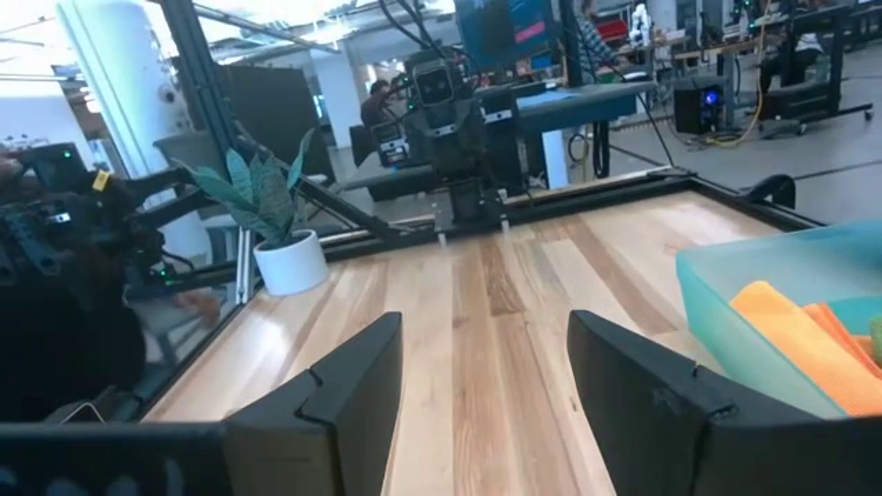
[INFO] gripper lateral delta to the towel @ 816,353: right by 21.5 centimetres
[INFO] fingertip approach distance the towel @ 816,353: 13.5 centimetres
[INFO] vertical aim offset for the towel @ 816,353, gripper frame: down by 9.7 centimetres
